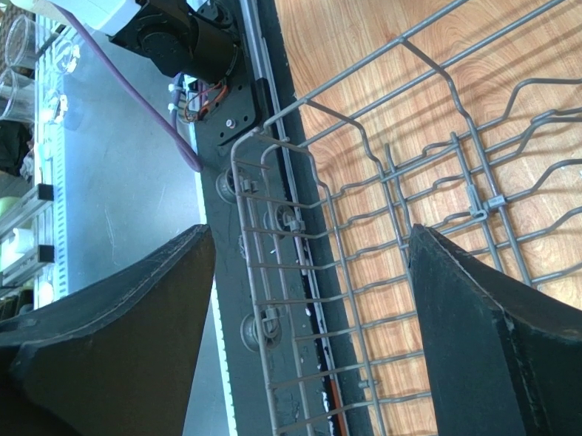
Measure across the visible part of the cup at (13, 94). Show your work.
Real span: about 11.1 cm
Opposite edges: (12, 120), (15, 72)
Span in the image = sqrt((15 - 12)^2 + (120 - 72)^2) = 48 px
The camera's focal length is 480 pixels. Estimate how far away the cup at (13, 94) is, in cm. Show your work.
Depth = focal length * real span / span in the image = 480 * 11.1 / 48 = 111.0 cm
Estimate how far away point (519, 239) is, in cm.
33.0
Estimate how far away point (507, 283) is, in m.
0.097
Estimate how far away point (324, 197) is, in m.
0.450
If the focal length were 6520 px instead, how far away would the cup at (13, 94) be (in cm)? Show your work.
Depth = focal length * real span / span in the image = 6520 * 11.1 / 48 = 1507.8 cm
